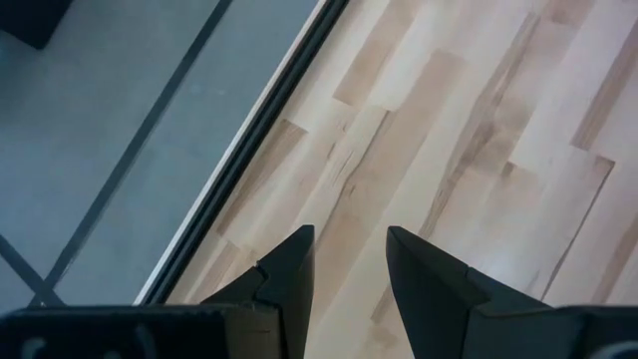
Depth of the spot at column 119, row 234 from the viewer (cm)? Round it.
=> 156
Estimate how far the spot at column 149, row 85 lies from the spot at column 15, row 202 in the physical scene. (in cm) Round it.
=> 103
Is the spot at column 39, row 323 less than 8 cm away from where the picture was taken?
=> yes
